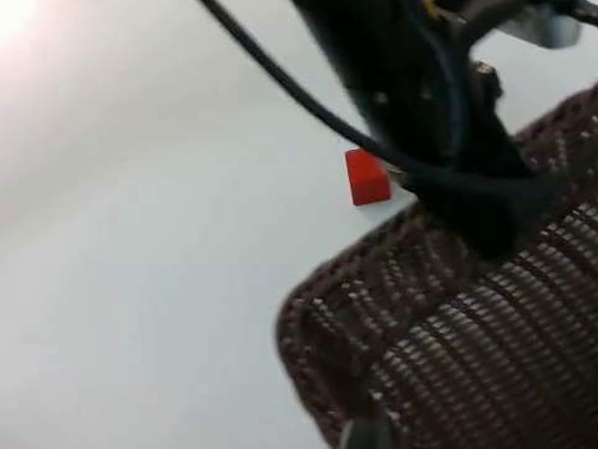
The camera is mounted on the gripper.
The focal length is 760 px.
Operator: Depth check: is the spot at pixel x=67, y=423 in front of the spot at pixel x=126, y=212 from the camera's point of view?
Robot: yes
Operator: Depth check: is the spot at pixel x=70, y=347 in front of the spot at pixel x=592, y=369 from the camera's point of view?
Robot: no
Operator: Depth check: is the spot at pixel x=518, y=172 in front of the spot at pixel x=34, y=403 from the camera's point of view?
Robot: yes
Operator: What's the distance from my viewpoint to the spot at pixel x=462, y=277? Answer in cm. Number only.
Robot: 47.2
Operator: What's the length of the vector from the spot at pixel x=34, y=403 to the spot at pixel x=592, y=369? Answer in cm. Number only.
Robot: 35.9
